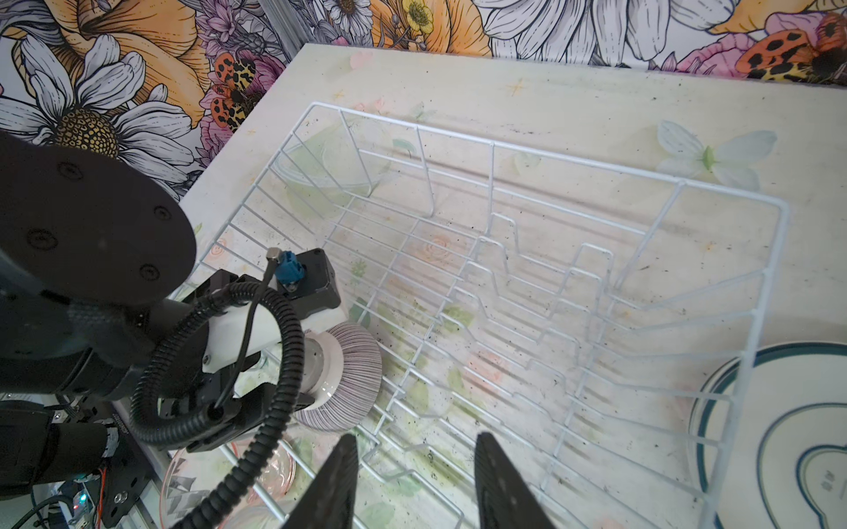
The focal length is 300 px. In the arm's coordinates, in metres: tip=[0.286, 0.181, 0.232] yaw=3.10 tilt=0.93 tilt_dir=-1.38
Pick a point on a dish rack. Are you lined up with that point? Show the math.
Dish rack: pixel (554, 285)
Spot straight below the gripper: (479, 433)
Error right in the picture ≈ 0.092 m
Error up in the picture ≈ 0.135 m
Picture right, in the arm's axes = (cos(yaw), sin(yaw)) = (cos(3.10), sin(3.10)) = (-0.999, 0.042)
Picture up, in the arm's axes = (-sin(yaw), cos(yaw)) = (-0.042, -0.999)
Move = error right × picture right + error up × picture up = 0.092 × (-0.999, 0.042) + 0.135 × (-0.042, -0.999) = (-0.098, -0.131) m
New position = tip + move = (0.286, 0.181) + (-0.098, -0.131) = (0.188, 0.050) m
Length of the move = √((-0.098)² + (-0.131)²) = 0.164 m
Lined up (within 0.02 m)? 0.164 ≥ 0.02, so no
